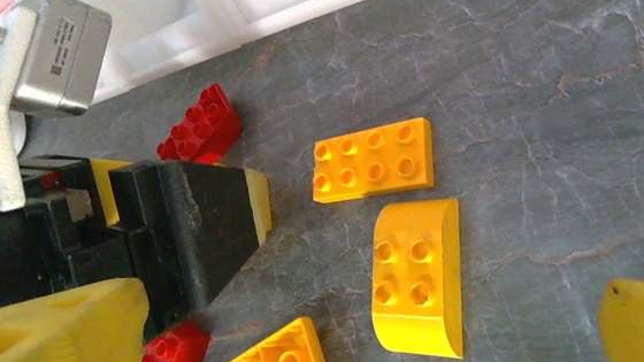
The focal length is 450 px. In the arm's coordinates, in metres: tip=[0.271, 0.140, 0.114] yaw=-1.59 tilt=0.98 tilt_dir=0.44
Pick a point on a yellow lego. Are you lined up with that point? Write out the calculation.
Yellow lego: at (415, 307)
Where the gripper would land, going straight down: (519, 307)
Error right in the picture ≈ -0.034 m
Error up in the picture ≈ 0.000 m
Picture right, in the arm's axes = (cos(yaw), sin(yaw)) = (cos(-1.59), sin(-1.59)) = (-0.019, -1.000)
Picture up, in the arm's axes = (-sin(yaw), cos(yaw)) = (1.000, -0.019)
Move = error right × picture right + error up × picture up = -0.034 × (-0.019, -1.000) + 0.000 × (1.000, -0.019) = (0.001, 0.034) m
New position = tip + move = (0.271, 0.140) + (0.001, 0.034) = (0.272, 0.174) m
Length of the move = √(0.001² + 0.034²) = 0.034 m
Lined up (within 0.02 m)? 0.034 ≥ 0.02, so no
